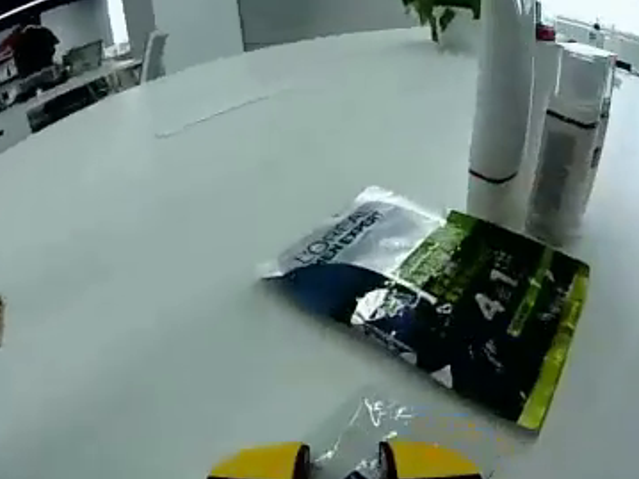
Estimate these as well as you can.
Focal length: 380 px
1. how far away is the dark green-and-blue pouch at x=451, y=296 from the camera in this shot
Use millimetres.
176 mm
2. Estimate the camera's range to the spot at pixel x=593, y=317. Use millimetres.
156 mm
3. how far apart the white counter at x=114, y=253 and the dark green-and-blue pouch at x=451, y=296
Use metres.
0.226 m
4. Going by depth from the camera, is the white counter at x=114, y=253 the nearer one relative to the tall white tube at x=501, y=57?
No
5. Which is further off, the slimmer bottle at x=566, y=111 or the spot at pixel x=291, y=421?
The slimmer bottle at x=566, y=111
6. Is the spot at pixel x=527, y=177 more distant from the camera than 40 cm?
No
